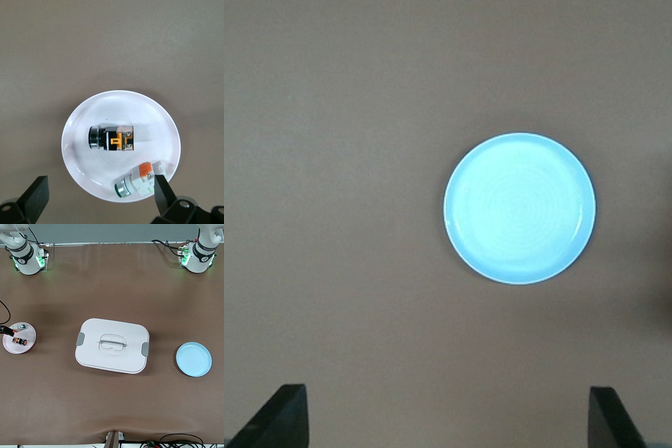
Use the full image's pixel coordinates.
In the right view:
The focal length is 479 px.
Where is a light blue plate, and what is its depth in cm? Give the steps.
Location: (518, 207)
Edge pixels: (443, 208), (595, 208)
Size in the image = 595 - 443 = 152 px
Physical size ≈ 18.7 cm
Depth = focal length * physical size / size in the image = 479 * 18.7 / 152 = 58.9 cm
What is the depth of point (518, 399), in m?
0.626
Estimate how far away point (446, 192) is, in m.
0.605
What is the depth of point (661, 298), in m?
0.615
